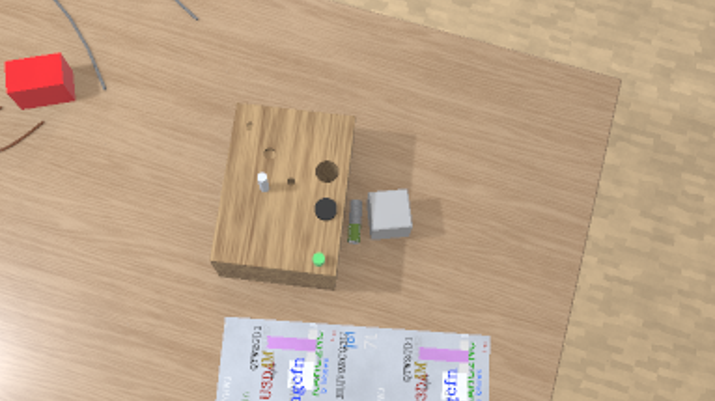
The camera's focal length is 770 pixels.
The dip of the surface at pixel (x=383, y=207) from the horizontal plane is 0 deg.
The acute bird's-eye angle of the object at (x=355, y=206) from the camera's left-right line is 86 deg.
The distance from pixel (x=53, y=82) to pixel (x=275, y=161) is 28.8 cm.
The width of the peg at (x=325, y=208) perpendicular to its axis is 2.4 cm.
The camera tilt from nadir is 18 deg.
